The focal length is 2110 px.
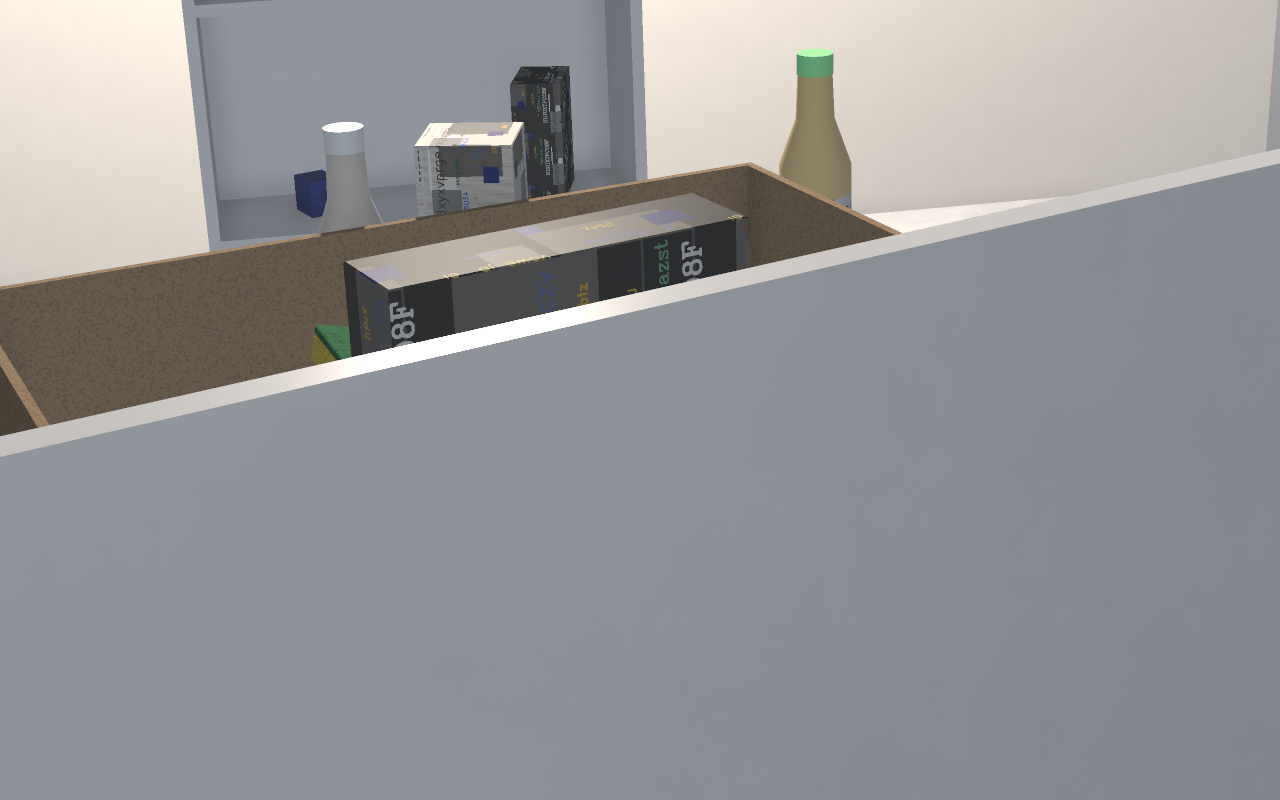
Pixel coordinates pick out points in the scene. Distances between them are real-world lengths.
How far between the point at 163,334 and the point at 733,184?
452mm

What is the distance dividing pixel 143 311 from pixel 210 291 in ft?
0.158

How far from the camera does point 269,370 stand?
4.955 ft

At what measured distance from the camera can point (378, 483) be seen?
0.860 m

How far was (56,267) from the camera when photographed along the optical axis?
4377 millimetres

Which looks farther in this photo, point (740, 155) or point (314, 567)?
point (740, 155)

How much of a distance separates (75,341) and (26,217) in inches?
119.50

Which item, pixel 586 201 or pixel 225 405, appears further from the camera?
pixel 586 201

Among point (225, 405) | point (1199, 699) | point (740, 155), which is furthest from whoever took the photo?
point (740, 155)

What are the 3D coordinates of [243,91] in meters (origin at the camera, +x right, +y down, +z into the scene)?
(-0.514, -0.400, 2.738)

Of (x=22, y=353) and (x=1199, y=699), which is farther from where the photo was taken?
(x=22, y=353)

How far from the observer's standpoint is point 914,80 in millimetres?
4588

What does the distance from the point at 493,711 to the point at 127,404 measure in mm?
634

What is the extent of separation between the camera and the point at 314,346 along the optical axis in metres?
1.362

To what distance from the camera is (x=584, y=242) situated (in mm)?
1015

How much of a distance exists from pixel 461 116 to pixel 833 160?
1167mm

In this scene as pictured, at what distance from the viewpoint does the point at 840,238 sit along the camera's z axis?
1.523 metres

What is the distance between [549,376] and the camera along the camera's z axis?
0.887 meters

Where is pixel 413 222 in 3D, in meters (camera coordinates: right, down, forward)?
(-0.163, -0.128, 1.523)

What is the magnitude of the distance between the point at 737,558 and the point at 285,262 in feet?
2.033

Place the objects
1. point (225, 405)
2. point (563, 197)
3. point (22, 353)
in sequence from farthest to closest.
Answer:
point (563, 197)
point (22, 353)
point (225, 405)

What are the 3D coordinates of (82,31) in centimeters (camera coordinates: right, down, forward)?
(-111.3, -73.5, 421.6)

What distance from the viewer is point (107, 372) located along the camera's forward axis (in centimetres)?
145.8
